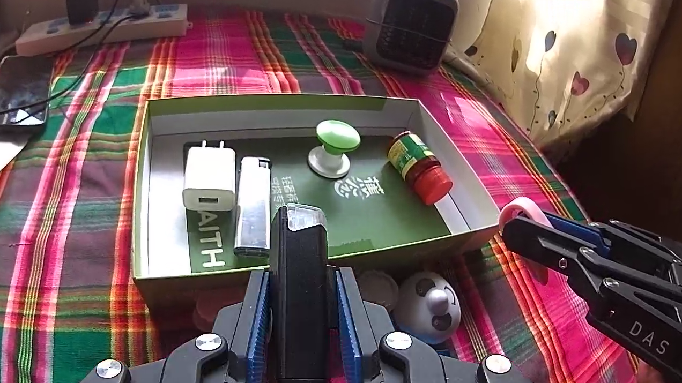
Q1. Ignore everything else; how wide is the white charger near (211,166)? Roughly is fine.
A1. 32 mm

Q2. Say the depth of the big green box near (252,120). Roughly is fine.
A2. 262 mm

